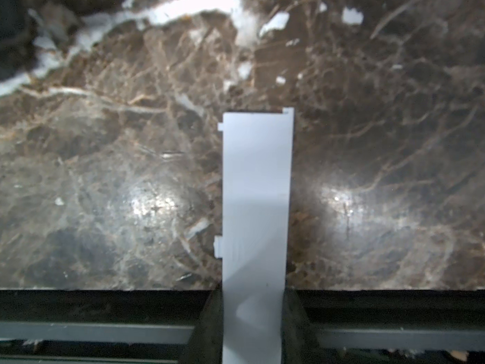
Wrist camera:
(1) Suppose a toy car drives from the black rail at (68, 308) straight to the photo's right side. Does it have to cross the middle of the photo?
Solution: yes
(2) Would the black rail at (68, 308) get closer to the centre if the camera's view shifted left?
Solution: yes
